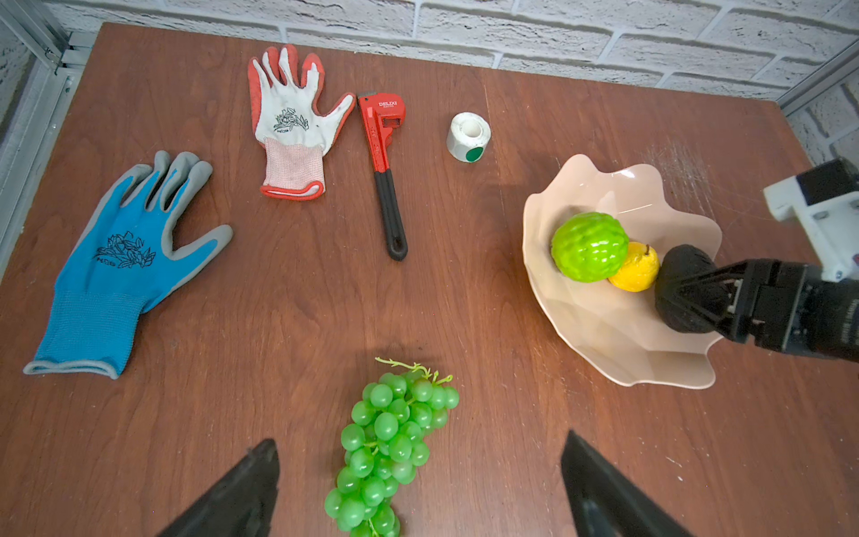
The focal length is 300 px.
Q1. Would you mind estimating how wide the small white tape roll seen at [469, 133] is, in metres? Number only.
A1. 0.052

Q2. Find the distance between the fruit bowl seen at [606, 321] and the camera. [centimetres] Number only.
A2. 35.6

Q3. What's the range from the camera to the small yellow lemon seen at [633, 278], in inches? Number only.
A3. 13.5

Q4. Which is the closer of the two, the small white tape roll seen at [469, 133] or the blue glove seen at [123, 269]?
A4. blue glove

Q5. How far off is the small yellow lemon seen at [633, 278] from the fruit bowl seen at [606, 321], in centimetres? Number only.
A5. 5.4

